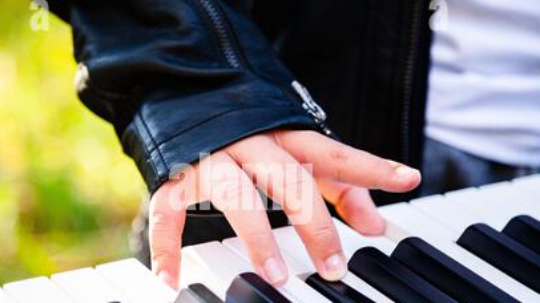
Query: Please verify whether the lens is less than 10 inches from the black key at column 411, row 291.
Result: No
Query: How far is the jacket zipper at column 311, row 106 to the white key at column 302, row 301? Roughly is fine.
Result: About 6 inches
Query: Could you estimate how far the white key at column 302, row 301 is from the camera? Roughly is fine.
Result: About 30 inches
